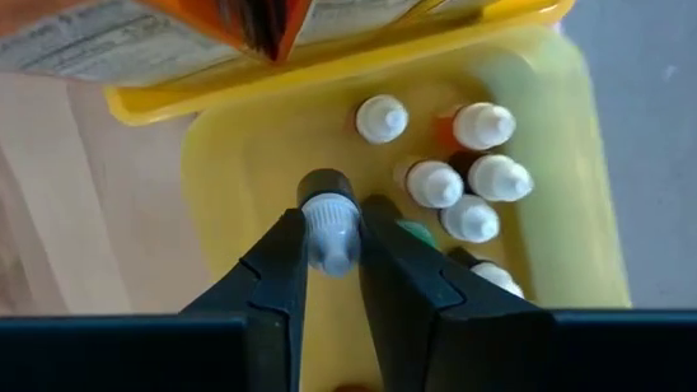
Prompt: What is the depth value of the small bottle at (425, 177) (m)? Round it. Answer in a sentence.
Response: In this image, the depth of the small bottle at (425, 177) is roughly 0.15m.

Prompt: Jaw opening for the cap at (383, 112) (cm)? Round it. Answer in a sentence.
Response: Measured across, the cap at (383, 112) comes to 2cm.

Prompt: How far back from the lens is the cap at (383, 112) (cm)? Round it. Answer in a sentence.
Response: From the lens, the cap at (383, 112) is about 15cm away.

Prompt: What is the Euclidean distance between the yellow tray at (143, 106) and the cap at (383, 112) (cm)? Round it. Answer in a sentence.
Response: Measured in 3D, the distance from the yellow tray at (143, 106) to the cap at (383, 112) is 8cm.

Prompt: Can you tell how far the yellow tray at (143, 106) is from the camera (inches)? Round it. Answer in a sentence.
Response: The range from the camera to the yellow tray at (143, 106) is 5in.

